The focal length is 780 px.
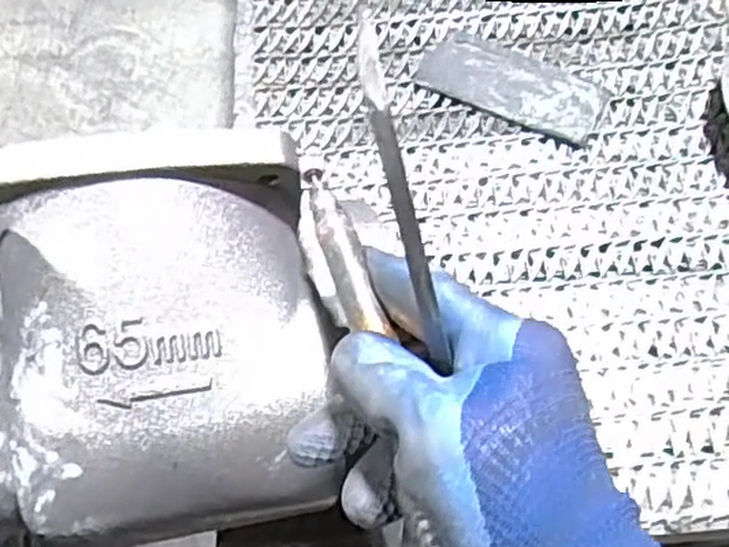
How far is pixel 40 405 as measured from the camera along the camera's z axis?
0.317m

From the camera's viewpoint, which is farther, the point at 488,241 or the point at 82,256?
the point at 488,241

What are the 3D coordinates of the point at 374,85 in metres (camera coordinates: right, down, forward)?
(0.007, -0.143, 0.597)

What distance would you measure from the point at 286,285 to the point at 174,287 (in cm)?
5.0

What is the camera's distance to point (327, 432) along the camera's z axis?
29.2 cm

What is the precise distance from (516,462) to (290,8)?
1.621 feet

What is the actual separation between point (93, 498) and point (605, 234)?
0.364m

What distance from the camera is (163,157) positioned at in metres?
0.327

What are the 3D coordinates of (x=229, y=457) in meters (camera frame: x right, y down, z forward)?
(-0.057, 0.077, 0.333)

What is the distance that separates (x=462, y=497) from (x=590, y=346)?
0.300 m

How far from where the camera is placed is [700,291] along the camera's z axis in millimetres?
510

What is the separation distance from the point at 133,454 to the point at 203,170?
120mm

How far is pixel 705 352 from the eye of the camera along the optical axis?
49.4 centimetres

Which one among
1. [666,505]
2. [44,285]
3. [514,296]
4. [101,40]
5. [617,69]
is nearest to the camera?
[44,285]

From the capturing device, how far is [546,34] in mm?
607

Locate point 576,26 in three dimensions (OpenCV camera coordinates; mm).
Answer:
(166, -194, 609)

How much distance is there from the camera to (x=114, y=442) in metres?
0.320

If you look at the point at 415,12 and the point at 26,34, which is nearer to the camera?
the point at 415,12

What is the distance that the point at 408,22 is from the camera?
619 millimetres

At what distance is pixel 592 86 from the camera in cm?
57.3

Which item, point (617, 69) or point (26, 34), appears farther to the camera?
point (26, 34)

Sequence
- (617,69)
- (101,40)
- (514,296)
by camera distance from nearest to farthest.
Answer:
(514,296) → (617,69) → (101,40)

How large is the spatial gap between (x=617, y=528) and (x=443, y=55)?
443 millimetres
